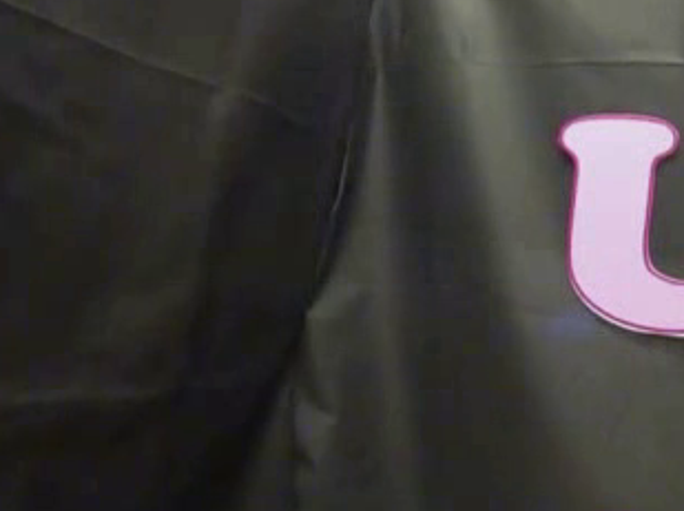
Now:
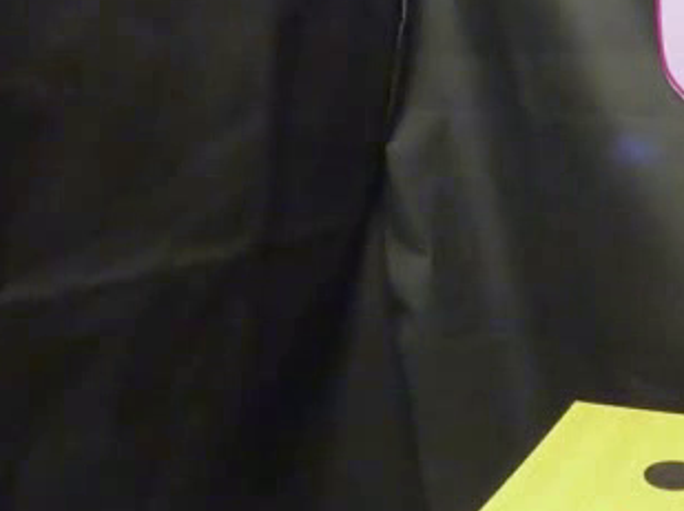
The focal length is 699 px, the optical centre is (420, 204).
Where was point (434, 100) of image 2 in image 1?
[358, 274]
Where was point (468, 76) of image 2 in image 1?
[390, 251]
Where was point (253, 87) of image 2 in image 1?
[186, 247]
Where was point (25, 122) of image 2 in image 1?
out of view
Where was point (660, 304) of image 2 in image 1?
[539, 479]
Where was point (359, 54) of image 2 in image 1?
[291, 222]
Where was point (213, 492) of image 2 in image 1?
out of view
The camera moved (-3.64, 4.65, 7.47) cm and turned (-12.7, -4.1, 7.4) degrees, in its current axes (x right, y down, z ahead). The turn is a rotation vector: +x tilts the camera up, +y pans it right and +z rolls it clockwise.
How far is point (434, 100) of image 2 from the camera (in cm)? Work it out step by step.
Match in image 1: (358, 274)
Lens distortion: too large to triangulate
Depth by eye: about 87.4 cm
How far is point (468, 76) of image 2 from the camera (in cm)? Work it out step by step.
Match in image 1: (390, 251)
Lens distortion: too large to triangulate
Depth by eye: about 86.8 cm
